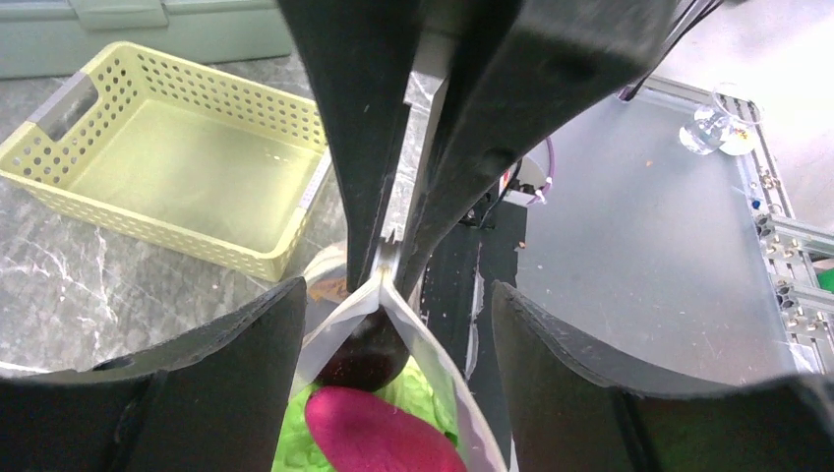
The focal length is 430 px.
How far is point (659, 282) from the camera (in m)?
0.575
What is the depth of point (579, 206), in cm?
61.2
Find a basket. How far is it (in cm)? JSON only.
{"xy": [166, 151], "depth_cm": 53.1}
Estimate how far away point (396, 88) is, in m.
0.077
